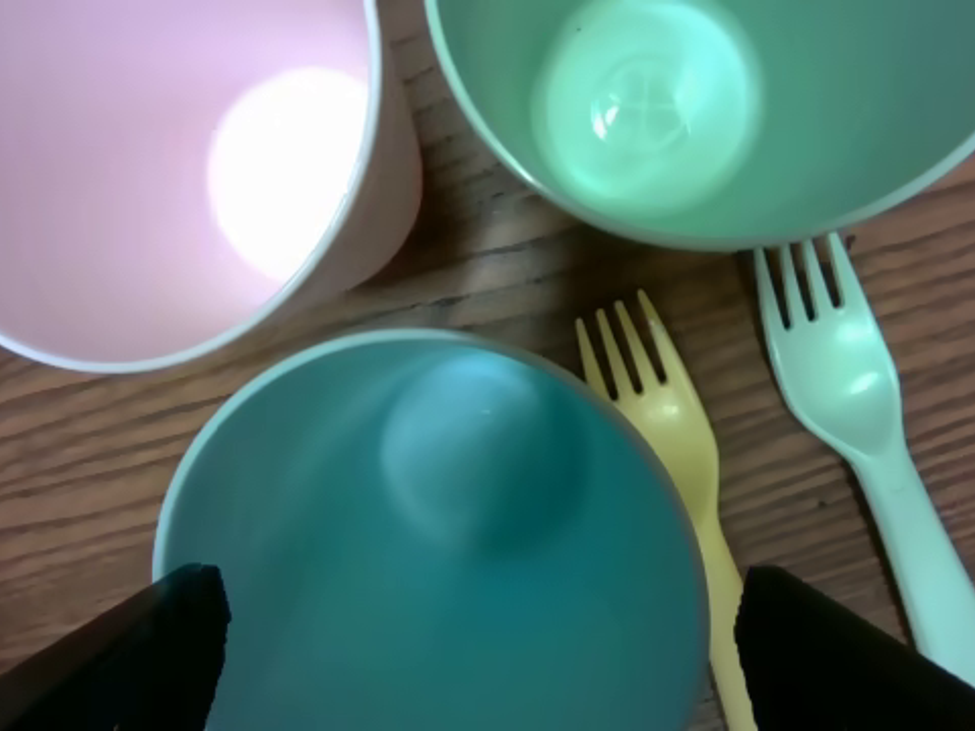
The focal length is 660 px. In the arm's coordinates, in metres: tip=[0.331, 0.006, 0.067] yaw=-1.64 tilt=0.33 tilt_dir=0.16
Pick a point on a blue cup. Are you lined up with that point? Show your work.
Blue cup: pixel (435, 539)
Spot straight below the gripper: (494, 474)
Offset right in the image ≈ -0.014 m
Offset up in the image ≈ -0.016 m
Image right, in the arm's axes = (cos(yaw), sin(yaw)) = (cos(-1.64), sin(-1.64)) = (-0.069, -0.998)
Image up, in the arm's axes = (-sin(yaw), cos(yaw)) = (0.998, -0.069)
Move = offset right × image right + offset up × image up = -0.014 × (-0.069, -0.998) + (-0.016) × (0.998, -0.069) = (-0.015, 0.015) m
New position = tip + move = (0.331, 0.006) + (-0.015, 0.015) = (0.316, 0.021) m
Distance to move = √((-0.015)² + 0.015²) = 0.021 m
Lined up (within 0.02 m)? 0.021 ≥ 0.02, so no
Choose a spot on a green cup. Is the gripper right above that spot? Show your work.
Green cup: pixel (744, 102)
Spot straight below the gripper: (494, 474)
Offset right in the image ≈ 0.058 m
Offset up in the image ≈ 0.090 m
Image right, in the arm's axes = (cos(yaw), sin(yaw)) = (cos(-1.64), sin(-1.64)) = (-0.069, -0.998)
Image up, in the arm's axes = (-sin(yaw), cos(yaw)) = (0.998, -0.069)
Move = offset right × image right + offset up × image up = 0.058 × (-0.069, -0.998) + 0.090 × (0.998, -0.069) = (0.086, -0.064) m
New position = tip + move = (0.331, 0.006) + (0.086, -0.064) = (0.417, -0.058) m
Distance to move = √(0.086² + (-0.064)²) = 0.107 m
Lined up (within 0.02 m)? 0.107 ≥ 0.02, so no
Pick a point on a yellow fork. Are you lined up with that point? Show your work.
Yellow fork: pixel (677, 423)
Spot straight below the gripper: (494, 474)
Offset right in the image ≈ 0.044 m
Offset up in the image ≈ 0.013 m
Image right, in the arm's axes = (cos(yaw), sin(yaw)) = (cos(-1.64), sin(-1.64)) = (-0.069, -0.998)
Image up, in the arm's axes = (-sin(yaw), cos(yaw)) = (0.998, -0.069)
Move = offset right × image right + offset up × image up = 0.044 × (-0.069, -0.998) + 0.013 × (0.998, -0.069) = (0.010, -0.045) m
New position = tip + move = (0.331, 0.006) + (0.010, -0.045) = (0.341, -0.039) m
Distance to move = √(0.010² + (-0.045)²) = 0.046 m
Lined up (within 0.02 m)? 0.046 ≥ 0.02, so no
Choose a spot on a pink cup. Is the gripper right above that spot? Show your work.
Pink cup: pixel (102, 165)
Spot straight below the gripper: (494, 474)
Offset right in the image ≈ -0.075 m
Offset up in the image ≈ 0.069 m
Image right, in the arm's axes = (cos(yaw), sin(yaw)) = (cos(-1.64), sin(-1.64)) = (-0.069, -0.998)
Image up, in the arm's axes = (-sin(yaw), cos(yaw)) = (0.998, -0.069)
Move = offset right × image right + offset up × image up = -0.075 × (-0.069, -0.998) + 0.069 × (0.998, -0.069) = (0.074, 0.070) m
New position = tip + move = (0.331, 0.006) + (0.074, 0.070) = (0.405, 0.076) m
Distance to move = √(0.074² + 0.070²) = 0.102 m
Lined up (within 0.02 m)? 0.102 ≥ 0.02, so no
